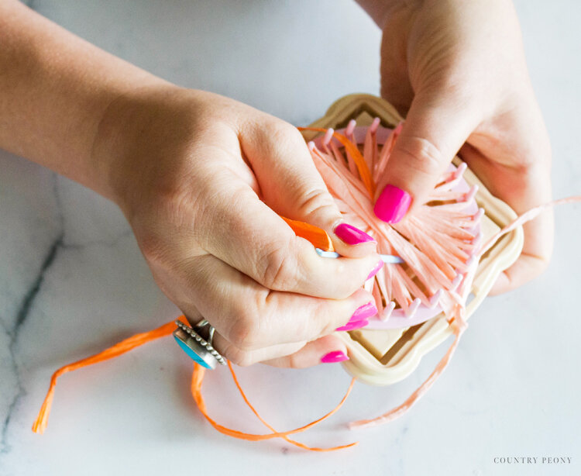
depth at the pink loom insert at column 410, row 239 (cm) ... 32.3
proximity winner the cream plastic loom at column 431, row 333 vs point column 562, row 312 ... cream plastic loom at column 431, row 333
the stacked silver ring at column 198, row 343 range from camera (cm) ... 30.3
